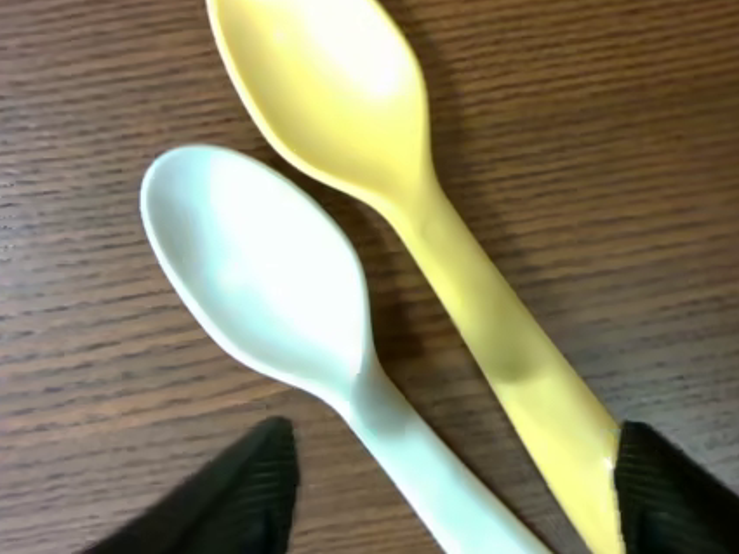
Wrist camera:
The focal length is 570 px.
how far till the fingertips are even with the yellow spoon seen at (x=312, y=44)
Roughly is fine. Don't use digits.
Forty-seven millimetres.
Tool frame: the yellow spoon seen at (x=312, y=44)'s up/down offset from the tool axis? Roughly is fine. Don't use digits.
Sixty millimetres up.
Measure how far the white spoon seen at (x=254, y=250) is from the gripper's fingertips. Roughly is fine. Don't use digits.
Fifty-six millimetres.
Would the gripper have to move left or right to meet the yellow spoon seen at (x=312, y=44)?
Left.
